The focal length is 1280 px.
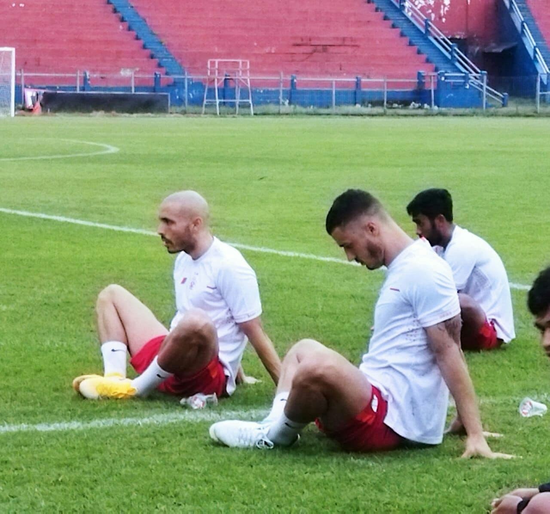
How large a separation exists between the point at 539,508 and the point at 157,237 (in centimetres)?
878

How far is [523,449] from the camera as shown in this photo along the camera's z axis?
17.1ft

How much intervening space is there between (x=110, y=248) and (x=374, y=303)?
3.30 m

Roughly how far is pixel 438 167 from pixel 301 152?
12.2 ft

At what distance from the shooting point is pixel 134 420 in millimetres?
5641

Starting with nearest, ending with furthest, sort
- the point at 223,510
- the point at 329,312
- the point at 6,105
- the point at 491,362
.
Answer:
the point at 223,510 < the point at 491,362 < the point at 329,312 < the point at 6,105

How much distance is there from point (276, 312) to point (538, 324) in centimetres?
487

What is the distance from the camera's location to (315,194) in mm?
16125

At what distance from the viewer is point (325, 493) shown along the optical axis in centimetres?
454

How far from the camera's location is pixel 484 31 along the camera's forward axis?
175ft

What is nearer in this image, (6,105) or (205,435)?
(205,435)

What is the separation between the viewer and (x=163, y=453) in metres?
5.08

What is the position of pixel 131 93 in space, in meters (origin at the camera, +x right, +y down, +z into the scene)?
(-4.60, -5.24, 40.94)

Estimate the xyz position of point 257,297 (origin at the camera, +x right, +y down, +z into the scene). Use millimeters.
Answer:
(-83, 194, 6086)

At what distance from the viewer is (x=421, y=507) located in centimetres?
439

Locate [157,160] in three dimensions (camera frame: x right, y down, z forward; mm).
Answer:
(-1954, -1594, 21188)

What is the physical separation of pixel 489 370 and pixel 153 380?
6.16 feet

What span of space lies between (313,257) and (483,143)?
55.8 ft

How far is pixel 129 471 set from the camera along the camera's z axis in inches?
189

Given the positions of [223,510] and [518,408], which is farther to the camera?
[518,408]

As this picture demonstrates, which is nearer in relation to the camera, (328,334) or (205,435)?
(205,435)

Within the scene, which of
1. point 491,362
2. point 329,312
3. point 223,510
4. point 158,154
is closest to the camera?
point 223,510

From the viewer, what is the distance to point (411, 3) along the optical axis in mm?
53156
